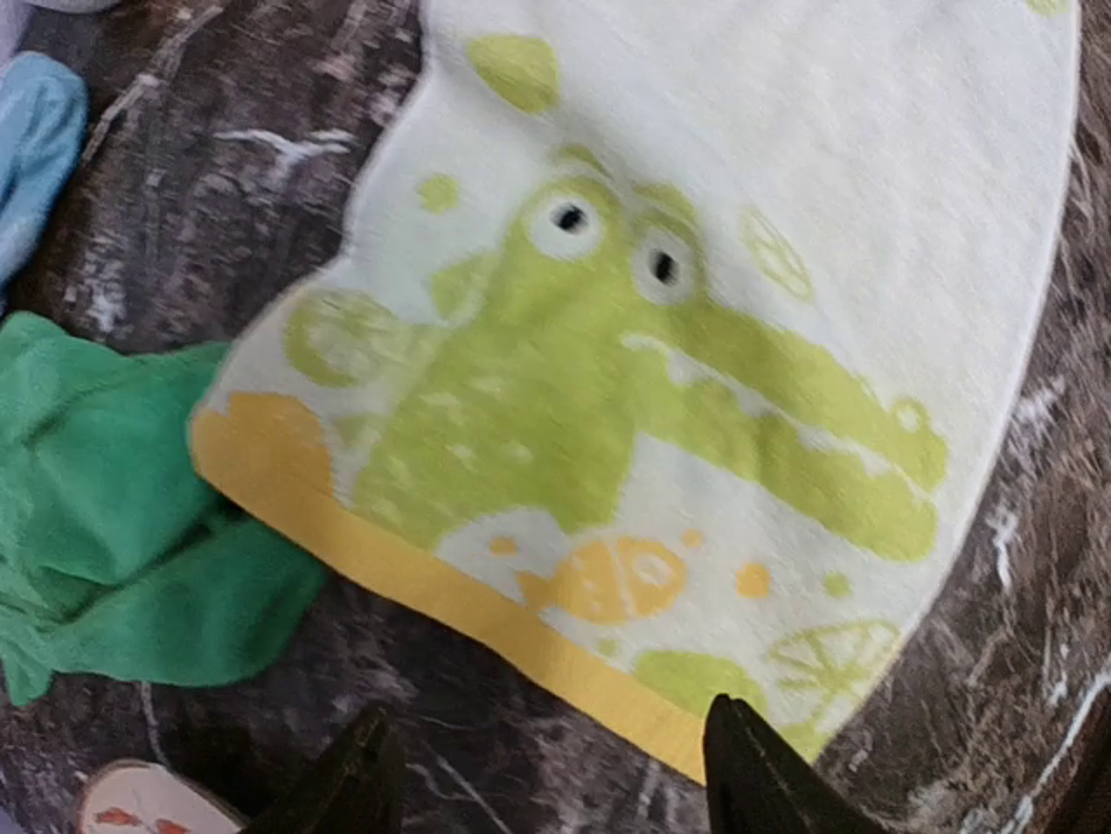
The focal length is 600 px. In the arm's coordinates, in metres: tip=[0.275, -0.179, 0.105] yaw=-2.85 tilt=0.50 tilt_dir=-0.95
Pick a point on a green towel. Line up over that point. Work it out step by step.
Green towel: pixel (136, 577)
Spot straight below the gripper: (602, 607)
Gap right in the picture ≈ -0.164 m
Gap up in the picture ≈ 0.003 m
Picture right, in the arm's axes = (cos(yaw), sin(yaw)) = (cos(-2.85), sin(-2.85)) = (-0.958, -0.287)
Picture up, in the arm's axes = (-sin(yaw), cos(yaw)) = (0.287, -0.958)
Move = gap right × picture right + gap up × picture up = -0.164 × (-0.958, -0.287) + 0.003 × (0.287, -0.958) = (0.158, 0.044) m
New position = tip + move = (0.275, -0.179) + (0.158, 0.044) = (0.433, -0.135) m
Distance to move = √(0.158² + 0.044²) = 0.164 m
Lined up before the move (within 0.02 m)? 0.164 ≥ 0.02, so no
